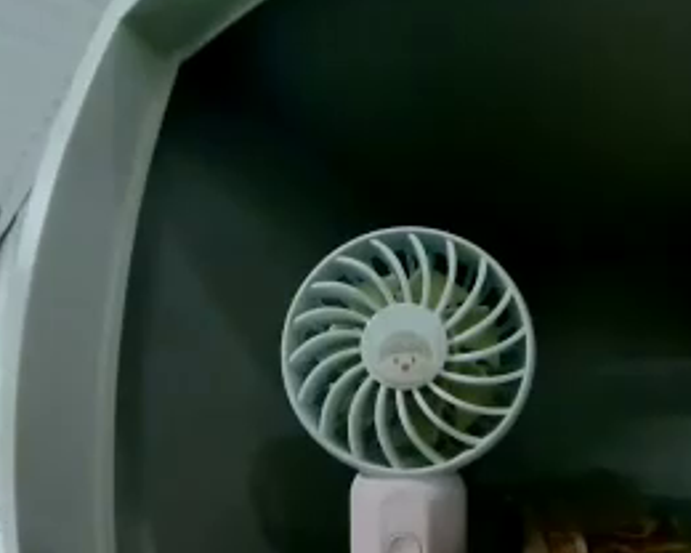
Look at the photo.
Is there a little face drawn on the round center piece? Yes, a small cartoon-like face is on it.
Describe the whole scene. A pale handheld fan with a round, curved-slat grille stands upright against a dark background. A light grey, curved frame-like edge runs along the left side and top. Something brownish and hard to make out is in the lower right corner.
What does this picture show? It shows a small pale handheld fan in front of a dark background, with a light grey curved edge on the left.
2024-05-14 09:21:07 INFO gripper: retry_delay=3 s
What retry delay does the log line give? 3 s
For this photo, is the spot at pixel (91, 519) or the spot at pixel (450, 94) closer to the camera? spot at pixel (91, 519)
What distance is there between the small white fan at (407, 352) and the spot at pixel (474, 304)? [millimeters] No need to be exact. Just the number. 21
At what distance from the camera does the small white fan at (407, 352) appear? [millimeters] No need to be exact. Just the number. 95
